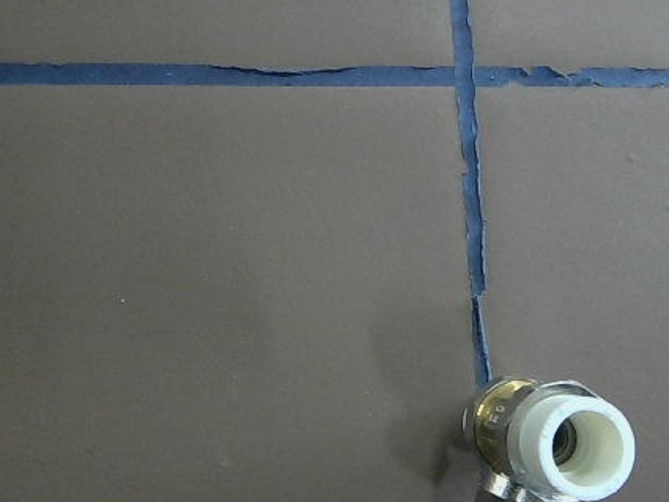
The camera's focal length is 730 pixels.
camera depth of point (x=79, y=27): 34cm
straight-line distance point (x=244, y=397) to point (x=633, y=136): 22cm
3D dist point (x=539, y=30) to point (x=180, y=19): 17cm
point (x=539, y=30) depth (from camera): 35cm
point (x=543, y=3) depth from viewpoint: 35cm
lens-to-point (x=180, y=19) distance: 34cm
